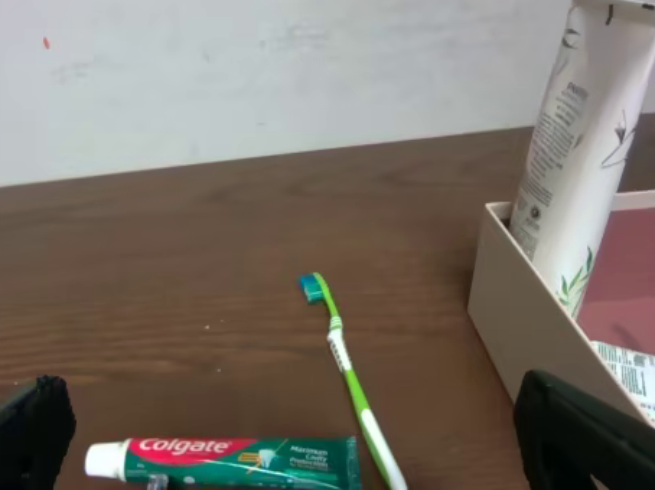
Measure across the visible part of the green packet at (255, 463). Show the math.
Real size ~ 14.8 cm
Endpoints: (85, 463), (357, 463)
Apparent size = 357 - 85 = 272 px
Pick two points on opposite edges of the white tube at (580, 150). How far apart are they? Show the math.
Real size ~ 4.6 cm
Endpoints: (533, 136), (623, 163)
Apparent size = sqrt((623 - 533)**2 + (163 - 136)**2) = 94 px
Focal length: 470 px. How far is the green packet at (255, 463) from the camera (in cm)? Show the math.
Distance from the camera = focal length * real size / apparent size = 470 * 14.8 / 272 = 25.6 cm
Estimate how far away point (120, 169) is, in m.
0.62
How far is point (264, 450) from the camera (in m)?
0.25
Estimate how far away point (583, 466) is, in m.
0.07
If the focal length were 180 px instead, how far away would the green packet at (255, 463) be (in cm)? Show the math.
Distance from the camera = focal length * real size / apparent size = 180 * 14.8 / 272 = 9.8 cm
